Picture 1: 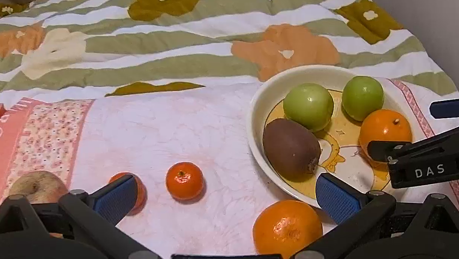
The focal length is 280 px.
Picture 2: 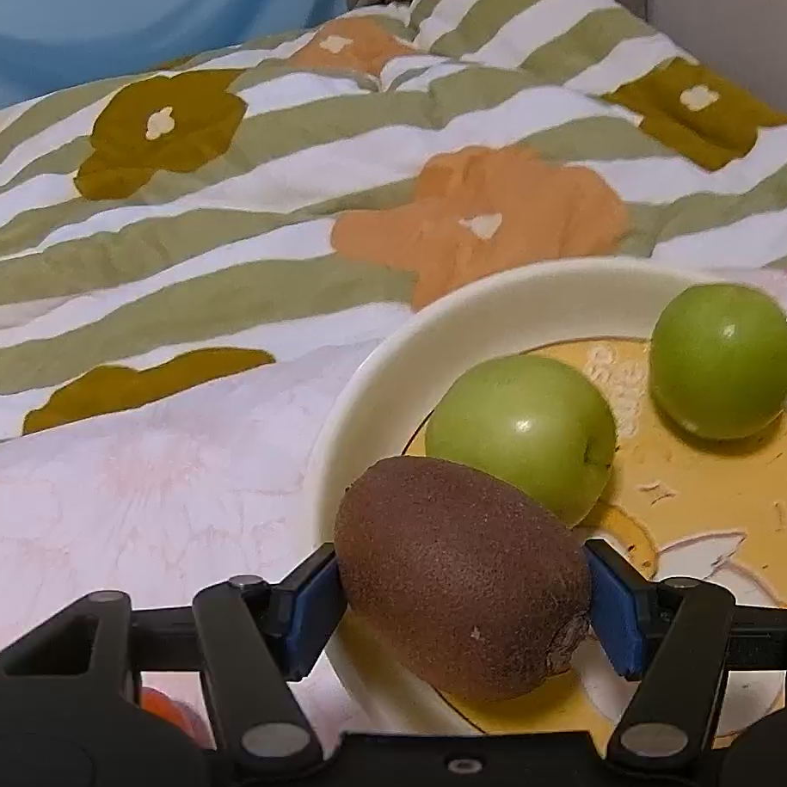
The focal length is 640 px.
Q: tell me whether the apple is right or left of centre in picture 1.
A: right
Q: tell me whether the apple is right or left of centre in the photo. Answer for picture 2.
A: right
